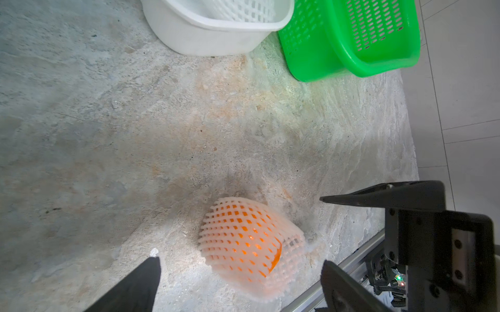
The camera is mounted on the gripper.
Prompt: In the gripper frame, what's the up/down move from the current aim to the green basket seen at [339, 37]? Give it in centimetres. A rough figure will do.
Response: up by 12 cm

Prompt: Is the green basket left or right of the robot hand?
Response: right

Prompt: Along the gripper's pointing direction, would the green basket lie beyond a 8 cm advance?
Response: yes

